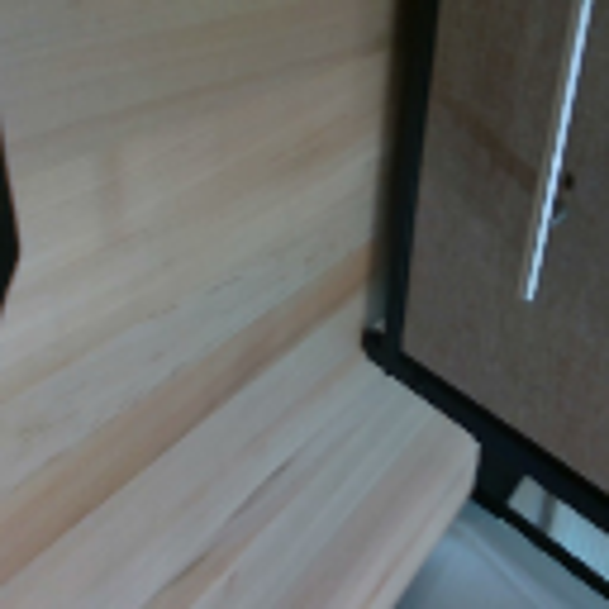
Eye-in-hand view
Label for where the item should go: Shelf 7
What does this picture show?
A blurry, tilted close-up shows a pale wooden surface beside a black-edged brown panel with a bright thin strip across it.

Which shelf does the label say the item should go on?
The item should go on shelf 7.

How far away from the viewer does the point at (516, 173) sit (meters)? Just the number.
0.377

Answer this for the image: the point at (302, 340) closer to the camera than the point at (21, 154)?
no

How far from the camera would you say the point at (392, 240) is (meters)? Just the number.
0.451

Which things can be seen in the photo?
Pale wooden surface, black frame, brown panel, bright thin strip

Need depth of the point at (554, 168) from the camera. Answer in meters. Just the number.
0.340

